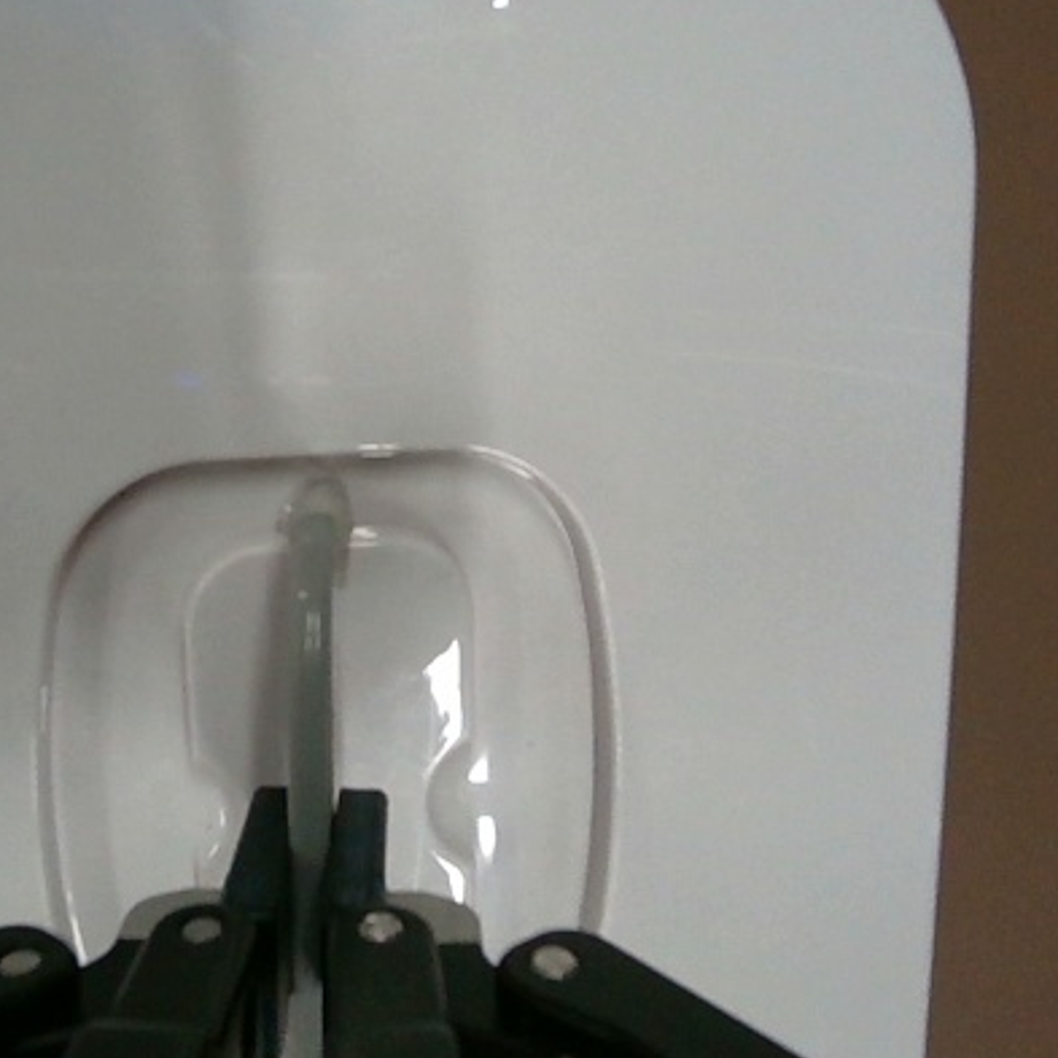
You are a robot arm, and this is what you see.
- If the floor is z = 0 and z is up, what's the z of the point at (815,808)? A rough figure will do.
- Its height is 0.14 metres.
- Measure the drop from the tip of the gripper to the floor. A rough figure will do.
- The drop is 0.17 metres.
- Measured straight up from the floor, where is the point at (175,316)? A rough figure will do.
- It's 0.14 metres up.
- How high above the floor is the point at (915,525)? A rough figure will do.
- It's 0.15 metres up.
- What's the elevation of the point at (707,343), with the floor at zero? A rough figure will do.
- It's 0.14 metres up.
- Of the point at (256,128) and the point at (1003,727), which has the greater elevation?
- It's the point at (256,128).
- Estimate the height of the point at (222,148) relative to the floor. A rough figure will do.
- It's 0.14 metres up.
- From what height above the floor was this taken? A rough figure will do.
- It's 0.32 metres up.
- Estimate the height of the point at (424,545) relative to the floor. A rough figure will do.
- Its height is 0.15 metres.
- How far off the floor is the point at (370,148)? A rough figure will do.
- Its height is 0.14 metres.
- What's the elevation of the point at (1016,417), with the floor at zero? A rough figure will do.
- Its height is 0.00 metres.
